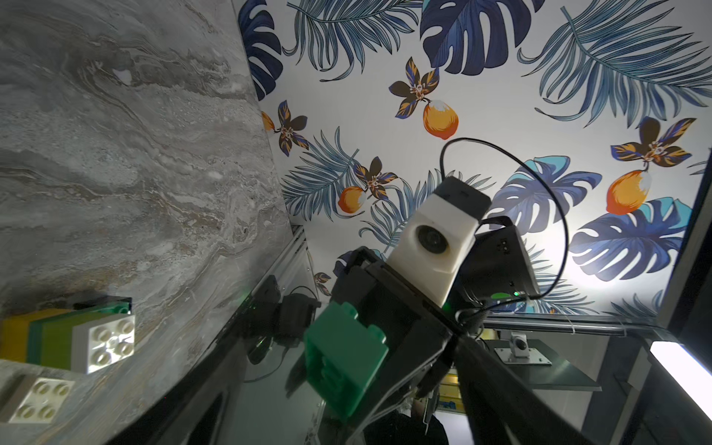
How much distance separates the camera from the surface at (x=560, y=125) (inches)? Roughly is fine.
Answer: roughly 21 in
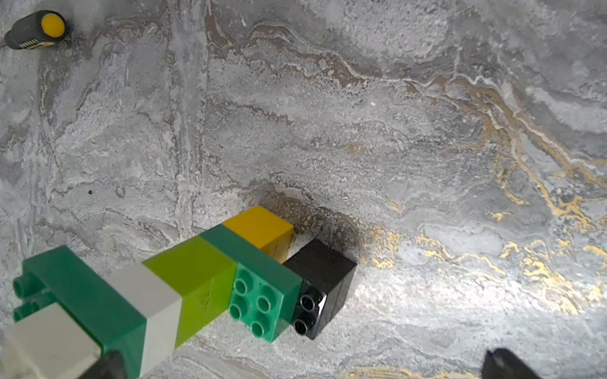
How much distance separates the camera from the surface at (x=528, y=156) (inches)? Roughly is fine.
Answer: roughly 7 in
